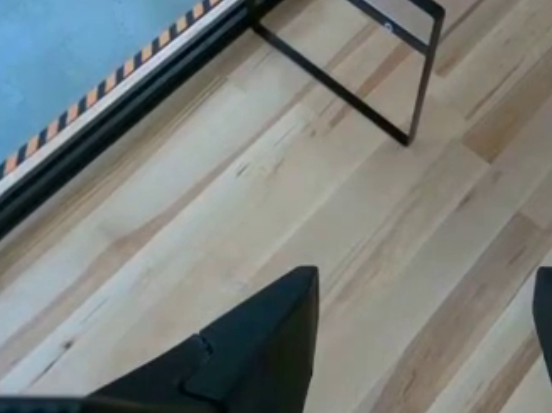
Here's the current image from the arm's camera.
How distant is the surface at (x=384, y=174) from the surface at (x=245, y=172), in centimeters?
=> approx. 12.5 centimetres
How distant is the surface at (x=424, y=16) from the surface at (x=384, y=407), in centimeters?
=> approx. 29.5 centimetres
How distant is the surface at (x=357, y=238) from the surface at (x=188, y=287), in centimeters?
=> approx. 14.7 centimetres
